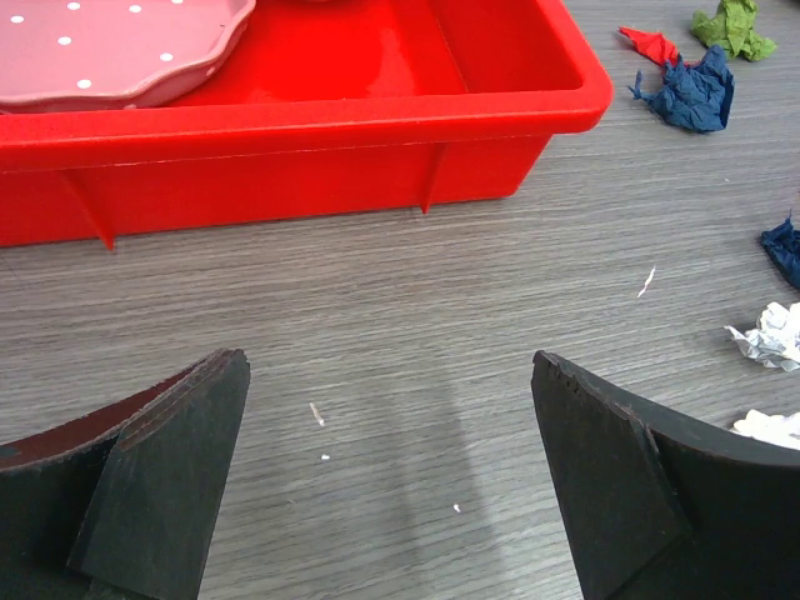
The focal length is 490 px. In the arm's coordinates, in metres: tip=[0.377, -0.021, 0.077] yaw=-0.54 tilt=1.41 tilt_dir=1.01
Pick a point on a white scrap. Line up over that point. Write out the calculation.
White scrap: at (770, 344)
Going straight down, the gripper lands at: (373, 423)
Error right in the picture: about 0.183 m
Error up in the picture: about 0.037 m
Picture right, in the arm's axes = (cos(yaw), sin(yaw)) = (cos(-0.54), sin(-0.54)) = (0.858, -0.514)
Picture up, in the arm's axes = (-sin(yaw), cos(yaw)) = (0.514, 0.858)
Move = error right * picture right + error up * picture up = 0.183 * (0.858, -0.514) + 0.037 * (0.514, 0.858) = (0.176, -0.062) m
New position = tip + move = (0.377, -0.021) + (0.176, -0.062) = (0.553, -0.083) m
Distance to move = sqrt(0.176^2 + (-0.062)^2) = 0.187 m
Lined up before moving (within 0.02 m)? 0.187 >= 0.02, so no
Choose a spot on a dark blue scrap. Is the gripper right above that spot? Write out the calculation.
Dark blue scrap: at (693, 100)
Going straight down, the gripper lands at: (373, 423)
Error right in the picture: about 0.200 m
Error up in the picture: about 0.211 m
Picture right, in the arm's axes = (cos(yaw), sin(yaw)) = (cos(-0.54), sin(-0.54)) = (0.858, -0.514)
Picture up, in the arm's axes = (-sin(yaw), cos(yaw)) = (0.514, 0.858)
Move = error right * picture right + error up * picture up = 0.200 * (0.858, -0.514) + 0.211 * (0.514, 0.858) = (0.280, 0.078) m
New position = tip + move = (0.377, -0.021) + (0.280, 0.078) = (0.657, 0.057) m
Distance to move = sqrt(0.280^2 + 0.078^2) = 0.291 m
Lined up (within 0.02 m)? 0.291 >= 0.02, so no
